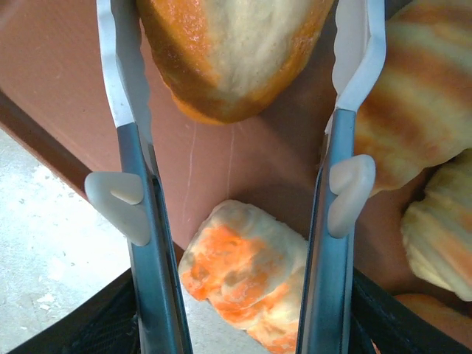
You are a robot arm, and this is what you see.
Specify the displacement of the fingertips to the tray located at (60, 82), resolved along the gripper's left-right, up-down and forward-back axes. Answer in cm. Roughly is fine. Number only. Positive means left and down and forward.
[10, -5, 9]
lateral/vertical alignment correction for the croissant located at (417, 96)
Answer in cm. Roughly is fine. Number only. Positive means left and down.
[-8, -5]
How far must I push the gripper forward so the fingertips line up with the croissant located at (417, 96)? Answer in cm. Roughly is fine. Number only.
6
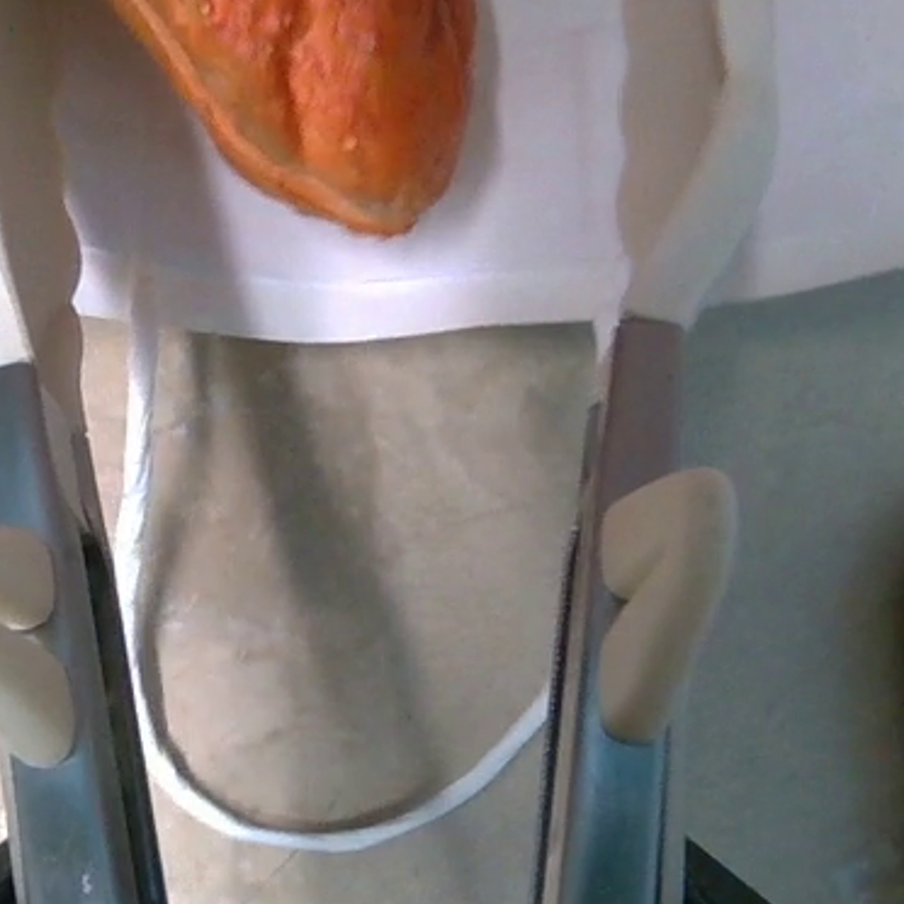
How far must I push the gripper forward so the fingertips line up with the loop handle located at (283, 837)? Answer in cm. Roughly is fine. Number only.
5
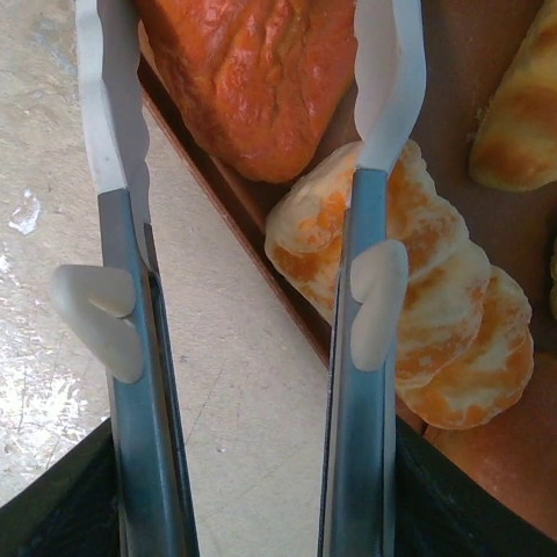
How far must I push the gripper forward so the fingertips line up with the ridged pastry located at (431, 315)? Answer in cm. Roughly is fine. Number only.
5
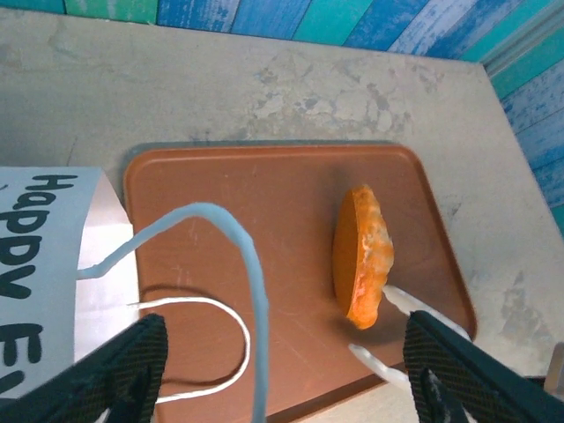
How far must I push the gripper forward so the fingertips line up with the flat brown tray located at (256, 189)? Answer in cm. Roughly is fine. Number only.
27
